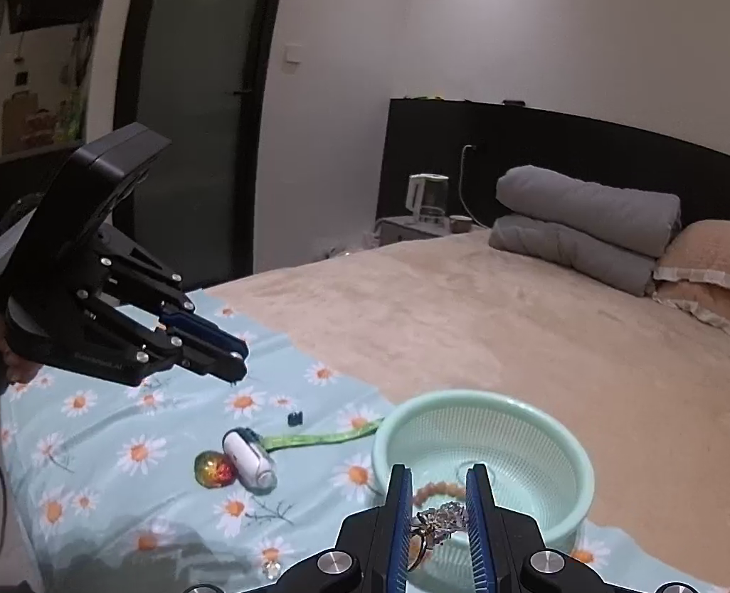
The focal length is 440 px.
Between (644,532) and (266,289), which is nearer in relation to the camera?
(644,532)

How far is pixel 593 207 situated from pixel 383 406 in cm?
110.4

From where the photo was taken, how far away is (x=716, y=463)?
1.432ft

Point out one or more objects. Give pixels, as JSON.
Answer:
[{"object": "sparkly ring", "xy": [437, 522]}]

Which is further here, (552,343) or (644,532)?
(552,343)

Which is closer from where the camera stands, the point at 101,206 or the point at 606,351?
the point at 101,206

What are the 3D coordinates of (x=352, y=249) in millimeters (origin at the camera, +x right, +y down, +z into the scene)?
(-75, -275, 2543)

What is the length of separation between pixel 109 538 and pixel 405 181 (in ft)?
7.57

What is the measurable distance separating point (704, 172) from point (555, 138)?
669 mm

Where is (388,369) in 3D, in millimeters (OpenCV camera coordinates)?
(34, 107, 639)

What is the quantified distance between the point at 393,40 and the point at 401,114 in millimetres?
471

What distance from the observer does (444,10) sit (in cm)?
204.1

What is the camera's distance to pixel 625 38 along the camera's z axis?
1406 mm

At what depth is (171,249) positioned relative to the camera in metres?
1.84

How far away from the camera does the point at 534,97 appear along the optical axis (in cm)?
178.7

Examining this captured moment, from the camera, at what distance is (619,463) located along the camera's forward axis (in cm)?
45.3

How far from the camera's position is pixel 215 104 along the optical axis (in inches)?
69.28

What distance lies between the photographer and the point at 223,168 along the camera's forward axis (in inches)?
74.81
